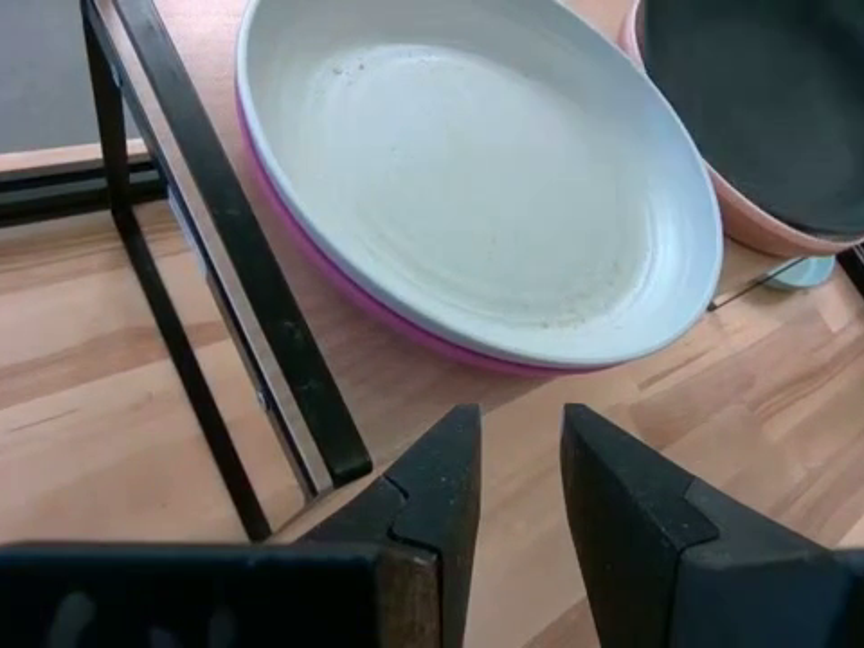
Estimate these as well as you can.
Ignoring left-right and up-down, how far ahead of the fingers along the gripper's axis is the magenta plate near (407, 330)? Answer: Along the gripper's pointing direction, the magenta plate near (407, 330) lies ahead of the fingertips by 0.070 meters.
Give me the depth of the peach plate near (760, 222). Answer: The z-distance from the camera to the peach plate near (760, 222) is 0.296 meters.
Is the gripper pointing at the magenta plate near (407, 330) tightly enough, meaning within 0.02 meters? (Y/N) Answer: N
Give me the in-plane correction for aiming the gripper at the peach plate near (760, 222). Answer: For a straight-on approach to the peach plate near (760, 222), shift the end effector 0.135 meters to the right and 0.006 meters up.
